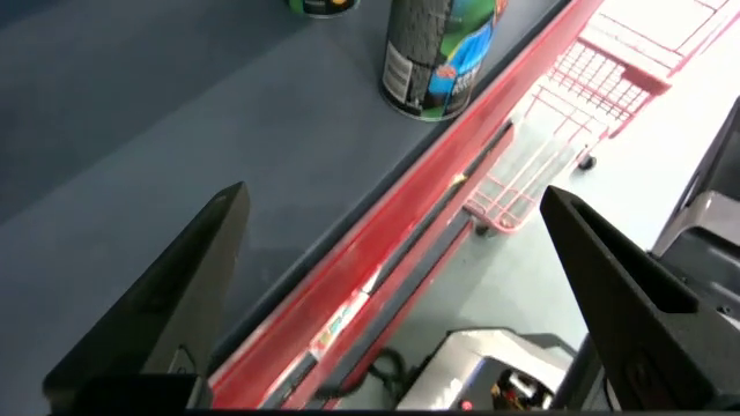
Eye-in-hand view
How far off is the cart at <626, 58> from whoever took this picture? I need it in inches. Leave out the unit.
Answer:
26.6
The spot at <537, 307> and the spot at <633, 151>: which one is nearer to the camera?
Answer:
spot at <537, 307>
Who's closer to the camera, the spot at <673, 118> or the spot at <237, 164>?
Answer:
spot at <237, 164>
Can you tell how far the spot at <22, 57> is from the camera? I need it in inches. Leave out the unit.
Answer:
10.3
What's the distance to the spot at <315, 130> from the camera position? I need it in inches. Leave out the unit.
Answer:
10.3
